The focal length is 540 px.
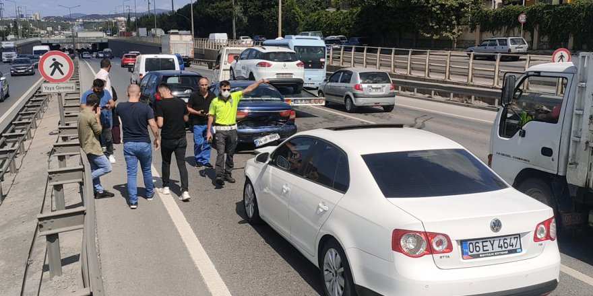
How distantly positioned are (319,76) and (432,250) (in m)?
22.5

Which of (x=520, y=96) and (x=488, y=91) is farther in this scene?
(x=488, y=91)

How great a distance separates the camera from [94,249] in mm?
3883

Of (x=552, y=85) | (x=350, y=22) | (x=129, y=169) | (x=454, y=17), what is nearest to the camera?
(x=552, y=85)

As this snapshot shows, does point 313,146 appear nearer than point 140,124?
Yes

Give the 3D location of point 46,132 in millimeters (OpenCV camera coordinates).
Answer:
(-7483, -454, 16219)

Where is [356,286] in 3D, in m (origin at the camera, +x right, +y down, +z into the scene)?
(0.46, 1.08, 4.21)

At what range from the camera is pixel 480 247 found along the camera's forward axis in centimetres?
395

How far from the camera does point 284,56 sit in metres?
19.8

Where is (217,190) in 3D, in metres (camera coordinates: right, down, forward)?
(-1.30, 0.71, 8.98)

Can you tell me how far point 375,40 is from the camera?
60969 mm

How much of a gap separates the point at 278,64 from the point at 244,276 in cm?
1458

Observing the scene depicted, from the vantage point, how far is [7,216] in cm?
938

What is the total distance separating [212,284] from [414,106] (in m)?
18.1

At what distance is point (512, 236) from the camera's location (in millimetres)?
4062

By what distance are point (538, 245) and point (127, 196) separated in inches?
250

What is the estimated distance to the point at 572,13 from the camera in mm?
41656

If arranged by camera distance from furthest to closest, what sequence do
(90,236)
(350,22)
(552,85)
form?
(350,22)
(552,85)
(90,236)

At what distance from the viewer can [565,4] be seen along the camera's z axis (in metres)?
43.2

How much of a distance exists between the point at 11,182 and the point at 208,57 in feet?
168

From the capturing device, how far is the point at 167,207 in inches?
313

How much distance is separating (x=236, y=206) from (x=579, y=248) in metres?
4.53

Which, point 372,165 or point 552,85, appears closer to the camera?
point 372,165
